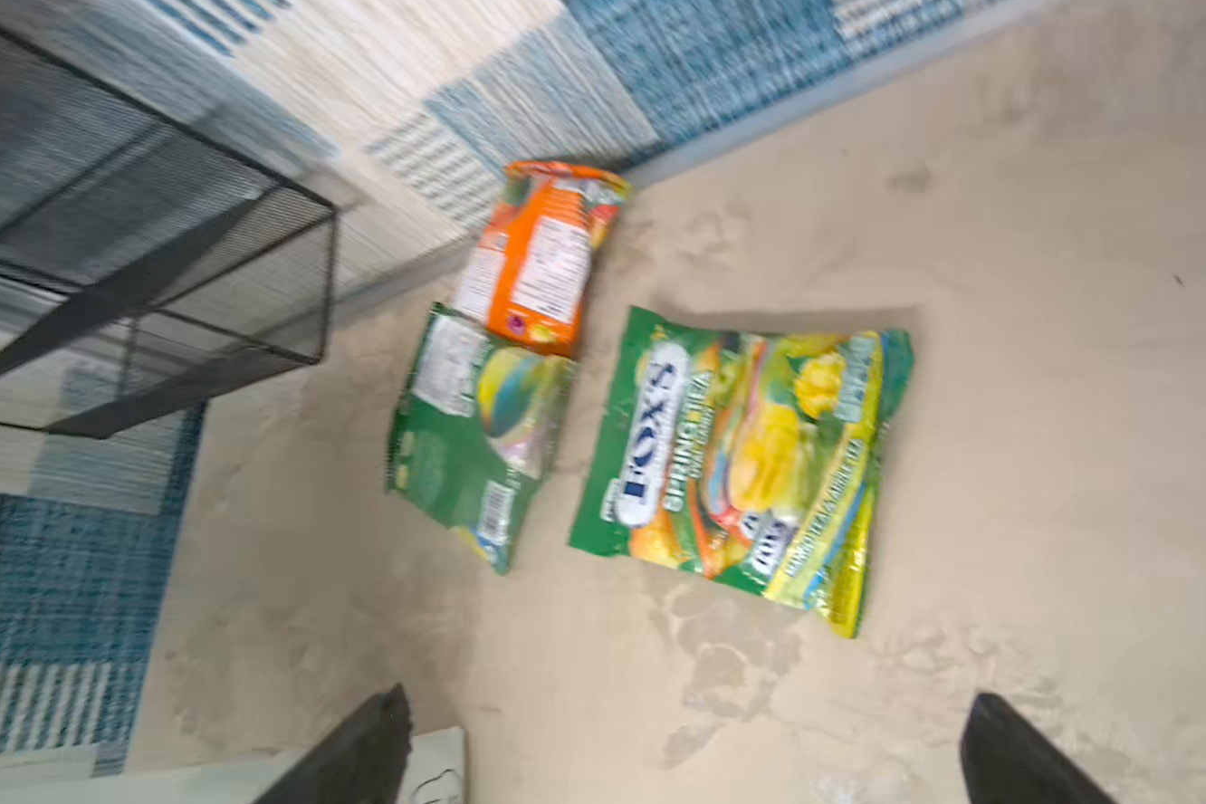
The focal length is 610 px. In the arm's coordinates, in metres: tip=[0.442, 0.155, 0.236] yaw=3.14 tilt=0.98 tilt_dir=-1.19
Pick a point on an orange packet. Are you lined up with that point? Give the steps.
Orange packet: at (544, 257)
Going straight down, the gripper lands at: (920, 695)
Offset right in the picture ≈ -0.196 m
Offset up in the picture ≈ 0.254 m
Picture right, in the arm's axes = (cos(yaw), sin(yaw)) = (cos(3.14), sin(3.14)) = (-1.000, 0.002)
Picture up, in the arm's axes = (-sin(yaw), cos(yaw)) = (-0.002, -1.000)
Move = offset right * picture right + offset up * picture up = -0.196 * (-1.000, 0.002) + 0.254 * (-0.002, -1.000) = (0.195, -0.254) m
Target = tip + move = (0.442, 0.155) + (0.195, -0.254) = (0.637, -0.099) m
Length of the move = sqrt(0.195^2 + (-0.254)^2) = 0.320 m
Lined up (within 0.02 m)? 0.320 >= 0.02, so no
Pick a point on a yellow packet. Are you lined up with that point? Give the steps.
Yellow packet: at (741, 463)
Going straight down, the gripper lands at: (920, 695)
Offset right in the picture ≈ -0.062 m
Offset up in the picture ≈ 0.098 m
Picture right, in the arm's axes = (cos(yaw), sin(yaw)) = (cos(3.14), sin(3.14)) = (-1.000, 0.002)
Picture up, in the arm's axes = (-sin(yaw), cos(yaw)) = (-0.002, -1.000)
Move = offset right * picture right + offset up * picture up = -0.062 * (-1.000, 0.002) + 0.098 * (-0.002, -1.000) = (0.062, -0.098) m
Target = tip + move = (0.442, 0.155) + (0.062, -0.098) = (0.504, 0.057) m
Length of the move = sqrt(0.062^2 + (-0.098)^2) = 0.116 m
Lined up (within 0.02 m)? 0.116 >= 0.02, so no
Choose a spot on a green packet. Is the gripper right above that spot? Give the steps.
Green packet: at (483, 436)
Going straight down, the gripper lands at: (920, 695)
Offset right in the picture ≈ -0.242 m
Offset up in the picture ≈ 0.144 m
Picture right, in the arm's axes = (cos(yaw), sin(yaw)) = (cos(3.14), sin(3.14)) = (-1.000, 0.002)
Picture up, in the arm's axes = (-sin(yaw), cos(yaw)) = (-0.002, -1.000)
Move = offset right * picture right + offset up * picture up = -0.242 * (-1.000, 0.002) + 0.144 * (-0.002, -1.000) = (0.242, -0.144) m
Target = tip + move = (0.442, 0.155) + (0.242, -0.144) = (0.684, 0.011) m
Length of the move = sqrt(0.242^2 + (-0.144)^2) = 0.282 m
Lined up (within 0.02 m)? 0.282 >= 0.02, so no
